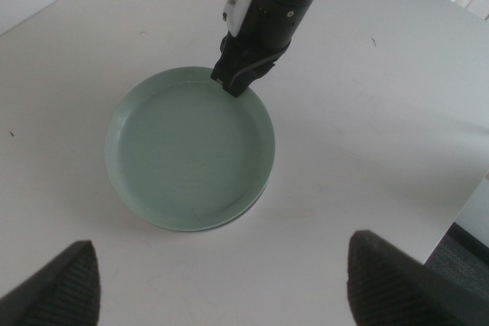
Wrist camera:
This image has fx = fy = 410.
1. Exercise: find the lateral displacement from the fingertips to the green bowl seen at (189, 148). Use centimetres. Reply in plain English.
It comes to 2.9 centimetres left.
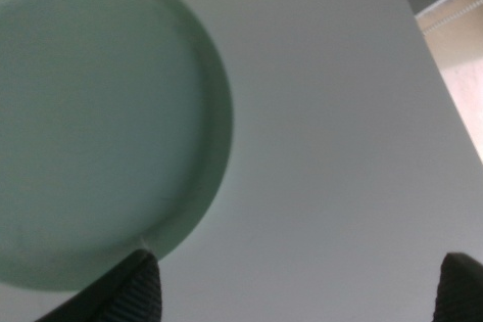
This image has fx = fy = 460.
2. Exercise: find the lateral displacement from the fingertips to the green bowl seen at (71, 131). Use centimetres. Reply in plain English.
It comes to 13.3 centimetres left.
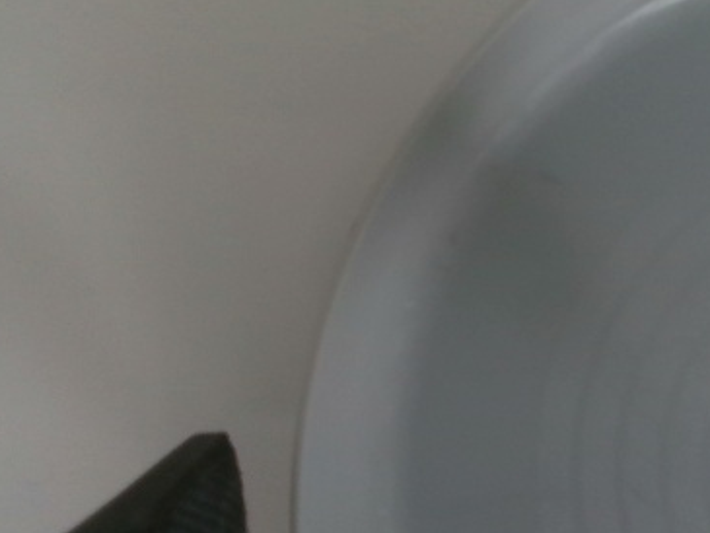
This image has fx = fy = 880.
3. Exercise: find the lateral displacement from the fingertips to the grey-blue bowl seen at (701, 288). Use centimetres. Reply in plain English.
It comes to 3.3 centimetres right.
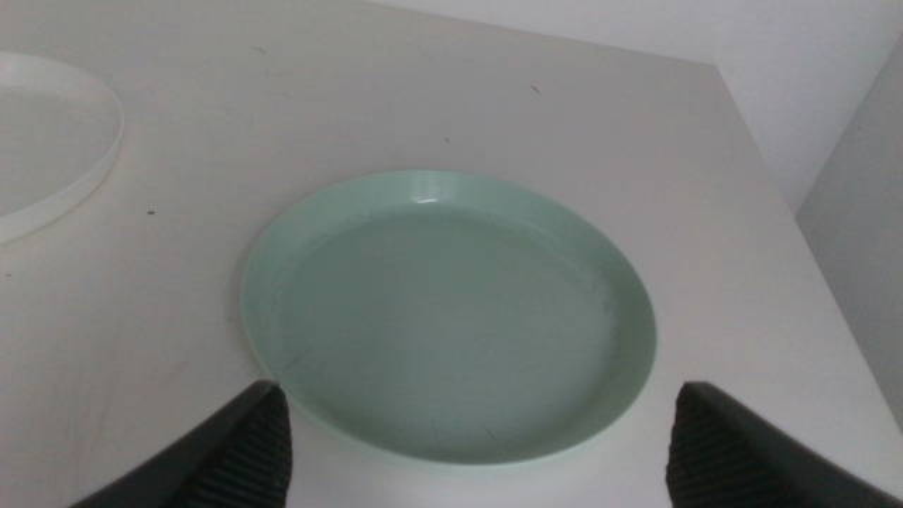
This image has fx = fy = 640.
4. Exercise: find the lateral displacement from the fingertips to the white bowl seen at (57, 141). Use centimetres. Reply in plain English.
It comes to 23.3 centimetres left.
